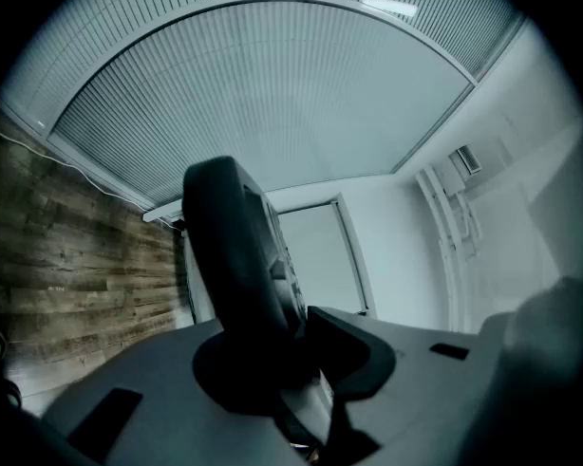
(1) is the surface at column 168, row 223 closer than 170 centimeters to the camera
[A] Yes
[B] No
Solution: [A] Yes
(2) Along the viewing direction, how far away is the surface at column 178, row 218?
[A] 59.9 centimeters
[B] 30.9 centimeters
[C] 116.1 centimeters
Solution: [C] 116.1 centimeters
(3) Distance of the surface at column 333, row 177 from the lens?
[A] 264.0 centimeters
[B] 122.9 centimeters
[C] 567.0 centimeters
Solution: [B] 122.9 centimeters
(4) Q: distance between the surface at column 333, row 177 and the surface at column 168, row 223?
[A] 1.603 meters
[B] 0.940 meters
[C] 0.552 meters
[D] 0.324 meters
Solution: [A] 1.603 meters
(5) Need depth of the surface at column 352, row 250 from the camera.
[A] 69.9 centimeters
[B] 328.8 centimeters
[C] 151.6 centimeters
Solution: [C] 151.6 centimeters
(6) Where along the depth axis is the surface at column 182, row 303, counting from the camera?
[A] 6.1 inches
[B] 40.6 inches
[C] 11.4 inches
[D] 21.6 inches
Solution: [B] 40.6 inches
